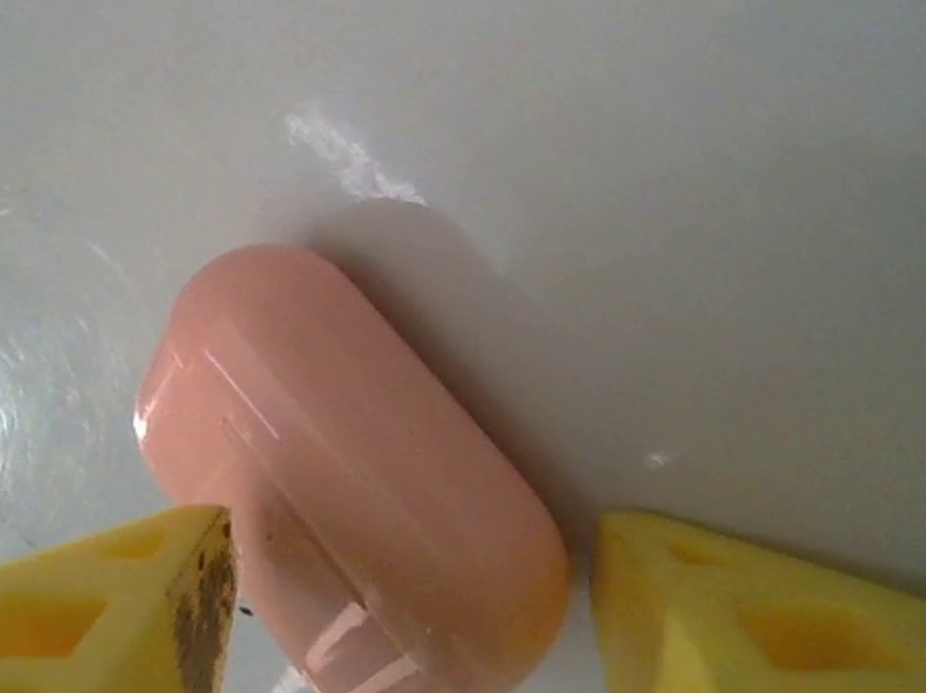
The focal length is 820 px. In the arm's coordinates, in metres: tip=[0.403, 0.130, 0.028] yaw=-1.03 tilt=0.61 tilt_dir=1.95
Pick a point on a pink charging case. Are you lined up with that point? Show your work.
Pink charging case: pixel (354, 479)
Going straight down, the gripper lands at: (415, 545)
Error right in the image ≈ -0.003 m
Error up in the image ≈ 0.013 m
Image right, in the arm's axes = (cos(yaw), sin(yaw)) = (cos(-1.03), sin(-1.03)) = (0.515, -0.857)
Image up, in the arm's axes = (-sin(yaw), cos(yaw)) = (0.857, 0.515)
Move = error right * image right + error up * image up = -0.003 * (0.515, -0.857) + 0.013 * (0.857, 0.515) = (0.010, 0.009) m
Goal = tip + move = (0.403, 0.130) + (0.010, 0.009) = (0.413, 0.139) m
Length of the move = sqrt(0.010^2 + 0.009^2) = 0.013 m
Lined up (within 0.02 m)? 0.013 < 0.02, so yes
